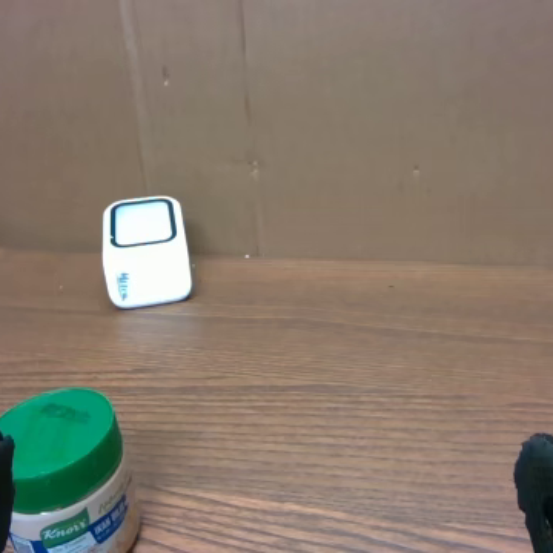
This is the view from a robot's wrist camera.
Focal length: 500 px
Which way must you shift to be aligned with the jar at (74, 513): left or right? From what I can see, left.
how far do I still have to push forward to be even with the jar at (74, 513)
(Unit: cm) Close to 9.9 cm.
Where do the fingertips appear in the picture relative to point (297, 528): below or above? The fingertips appear above point (297, 528) in the picture.
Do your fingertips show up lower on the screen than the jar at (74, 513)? No.
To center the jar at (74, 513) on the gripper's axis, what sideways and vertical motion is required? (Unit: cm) Move the gripper 10.1 cm to the left and 13.5 cm down.
